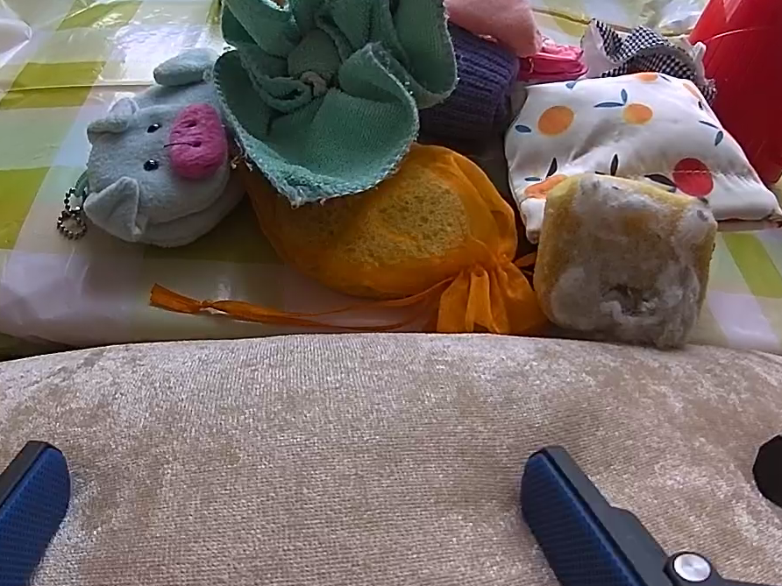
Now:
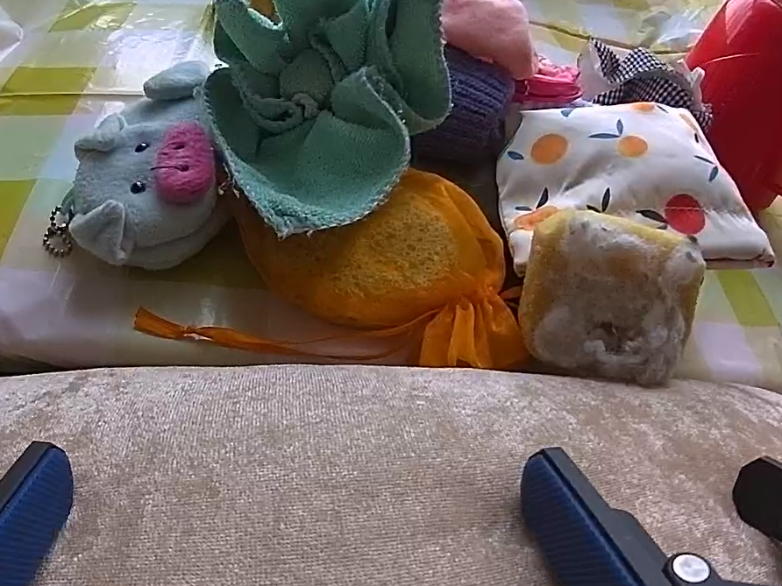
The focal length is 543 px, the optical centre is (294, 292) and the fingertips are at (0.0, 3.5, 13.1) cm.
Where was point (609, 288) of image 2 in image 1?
[623, 248]
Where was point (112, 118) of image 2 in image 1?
[124, 102]
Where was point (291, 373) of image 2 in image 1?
[308, 341]
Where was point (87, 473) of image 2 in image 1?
[104, 447]
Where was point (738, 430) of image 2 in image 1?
[758, 393]
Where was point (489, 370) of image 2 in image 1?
[507, 335]
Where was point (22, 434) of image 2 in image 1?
[37, 410]
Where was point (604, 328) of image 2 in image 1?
[619, 289]
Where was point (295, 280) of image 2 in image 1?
[309, 253]
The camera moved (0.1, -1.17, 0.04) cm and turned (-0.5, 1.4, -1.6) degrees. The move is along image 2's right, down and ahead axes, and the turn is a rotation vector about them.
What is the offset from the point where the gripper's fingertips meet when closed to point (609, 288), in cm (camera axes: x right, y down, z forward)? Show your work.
Match in image 1: (623, 248)
Lens distortion: too large to triangulate
Depth ≈ 15.7 cm
Right of the camera ≈ 10.4 cm
Down from the camera ≈ -0.2 cm
From the fingertips = (right, down, depth) - fingertips = (10.4, -0.2, 15.7) - (0.0, 3.5, 13.1) = (10.4, -3.7, 2.6) cm
Between the fingers? no
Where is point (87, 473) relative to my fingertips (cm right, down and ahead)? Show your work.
Match in image 1: (104, 447)
Lens distortion: too large to triangulate
Depth ≈ 11.7 cm
Right of the camera ≈ -4.9 cm
Down from the camera ≈ 4.3 cm
From the fingertips = (right, down, depth) - fingertips = (-4.9, 4.3, 11.7) - (0.0, 3.5, 13.1) = (-4.9, 0.8, -1.4) cm
Between the fingers? maybe
